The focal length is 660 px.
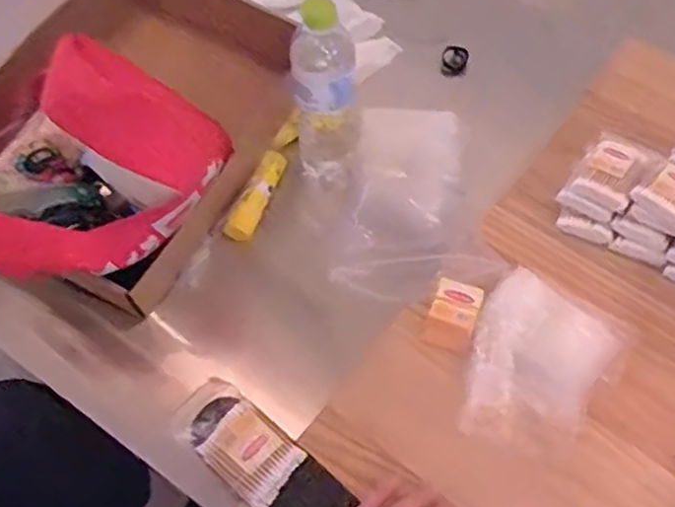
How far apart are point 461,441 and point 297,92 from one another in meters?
0.382

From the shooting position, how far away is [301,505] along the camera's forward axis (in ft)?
1.874

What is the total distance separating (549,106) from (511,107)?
6.4 cm

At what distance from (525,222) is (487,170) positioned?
15.51 inches

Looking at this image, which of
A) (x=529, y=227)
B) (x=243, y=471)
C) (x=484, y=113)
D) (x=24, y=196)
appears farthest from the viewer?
(x=484, y=113)

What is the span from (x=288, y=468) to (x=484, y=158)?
666 millimetres

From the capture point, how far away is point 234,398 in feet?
1.995

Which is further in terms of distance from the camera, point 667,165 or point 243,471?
point 667,165

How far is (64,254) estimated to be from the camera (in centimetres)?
60.2

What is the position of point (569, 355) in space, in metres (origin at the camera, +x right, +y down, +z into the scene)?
(0.211, 0.093, 0.584)

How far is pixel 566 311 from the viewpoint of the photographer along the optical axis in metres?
0.597

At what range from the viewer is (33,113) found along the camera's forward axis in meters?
0.684

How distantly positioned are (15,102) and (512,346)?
535 mm

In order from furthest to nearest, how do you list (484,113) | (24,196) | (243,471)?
(484,113)
(24,196)
(243,471)

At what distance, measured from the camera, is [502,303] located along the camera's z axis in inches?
23.96

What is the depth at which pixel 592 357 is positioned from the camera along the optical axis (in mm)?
580

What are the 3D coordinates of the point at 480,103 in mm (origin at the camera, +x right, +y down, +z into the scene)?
(227, -236, 1029)

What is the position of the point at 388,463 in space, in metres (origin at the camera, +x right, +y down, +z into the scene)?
(0.047, 0.186, 0.585)

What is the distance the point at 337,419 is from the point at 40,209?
331 mm

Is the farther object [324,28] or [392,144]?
[392,144]

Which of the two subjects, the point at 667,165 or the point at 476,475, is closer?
the point at 476,475

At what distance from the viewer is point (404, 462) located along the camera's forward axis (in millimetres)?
585

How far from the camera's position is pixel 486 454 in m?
0.572
